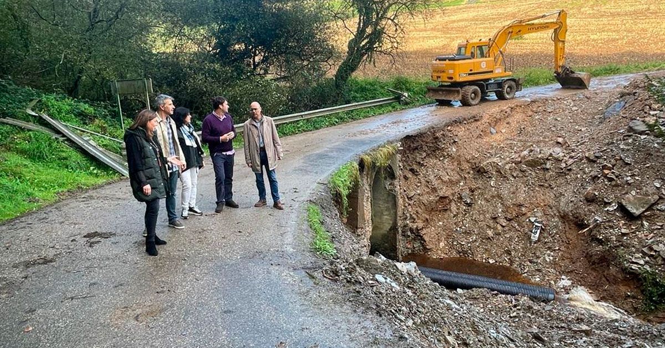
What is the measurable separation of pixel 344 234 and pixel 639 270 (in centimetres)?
697

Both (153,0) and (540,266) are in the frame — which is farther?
(153,0)

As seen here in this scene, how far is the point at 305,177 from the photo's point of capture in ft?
33.3

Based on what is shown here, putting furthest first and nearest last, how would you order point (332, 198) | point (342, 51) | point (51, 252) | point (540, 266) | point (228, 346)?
point (342, 51) → point (540, 266) → point (332, 198) → point (51, 252) → point (228, 346)

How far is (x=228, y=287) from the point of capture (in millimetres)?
5520

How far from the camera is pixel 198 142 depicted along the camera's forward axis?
7.55 m

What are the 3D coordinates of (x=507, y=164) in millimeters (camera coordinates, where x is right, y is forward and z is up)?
(5100, 14656, 283)

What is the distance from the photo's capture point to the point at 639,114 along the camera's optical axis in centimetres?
1409

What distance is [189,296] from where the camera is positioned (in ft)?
17.3

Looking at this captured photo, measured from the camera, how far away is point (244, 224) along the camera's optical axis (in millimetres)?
7453

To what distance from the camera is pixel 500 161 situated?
583 inches

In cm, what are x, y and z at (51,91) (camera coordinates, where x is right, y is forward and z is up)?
(-815, 1455, 238)

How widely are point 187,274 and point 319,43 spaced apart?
14755 mm

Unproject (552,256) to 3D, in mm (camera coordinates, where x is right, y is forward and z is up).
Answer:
(5535, 12625, -2082)

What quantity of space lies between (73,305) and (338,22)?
17.4 metres

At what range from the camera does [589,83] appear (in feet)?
65.0

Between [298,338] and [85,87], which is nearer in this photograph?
[298,338]

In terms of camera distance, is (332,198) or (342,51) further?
(342,51)

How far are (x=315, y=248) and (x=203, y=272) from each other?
157 centimetres

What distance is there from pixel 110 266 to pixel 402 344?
362 centimetres

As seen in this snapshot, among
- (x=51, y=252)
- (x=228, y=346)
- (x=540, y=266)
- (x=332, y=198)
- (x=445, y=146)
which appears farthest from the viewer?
(x=445, y=146)

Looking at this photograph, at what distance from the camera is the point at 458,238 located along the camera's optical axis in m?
14.2

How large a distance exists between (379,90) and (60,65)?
1218 cm
